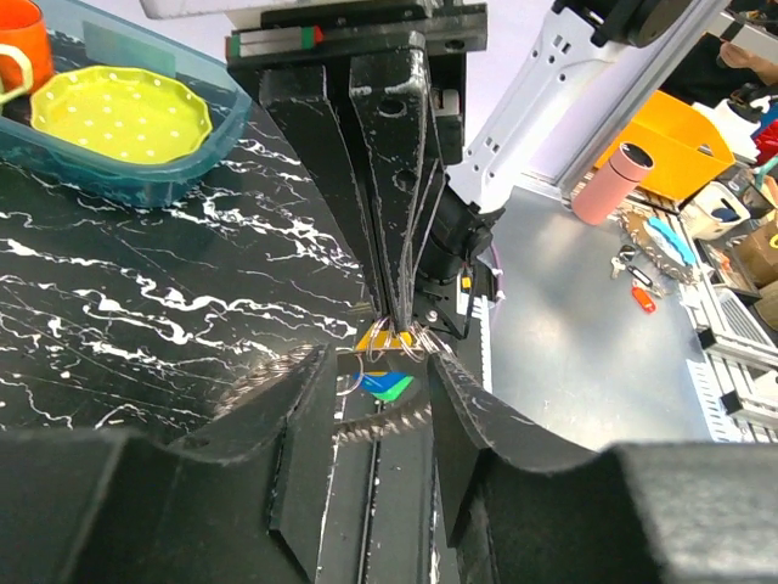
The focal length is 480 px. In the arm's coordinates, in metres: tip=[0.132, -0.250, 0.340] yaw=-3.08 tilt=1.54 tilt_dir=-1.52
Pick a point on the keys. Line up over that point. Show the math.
Keys: at (387, 371)
Spot straight below the gripper: (268, 550)
Gap right in the picture ≈ 0.019 m
Gap up in the picture ≈ 0.031 m
Picture right, in the arm's axes = (cos(yaw), sin(yaw)) = (cos(-3.08), sin(-3.08)) = (-0.998, -0.062)
Picture up, in the arm's axes = (-sin(yaw), cos(yaw)) = (0.062, -0.998)
Move = gap right × picture right + gap up × picture up = 0.019 × (-0.998, -0.062) + 0.031 × (0.062, -0.998) = (-0.017, -0.032) m
Goal = tip + move = (0.132, -0.250) + (-0.017, -0.032) = (0.115, -0.282) m
Length of the move = √((-0.017)² + (-0.032)²) = 0.036 m
Lined up to begin with (within 0.02 m)? 0.036 ≥ 0.02, so no
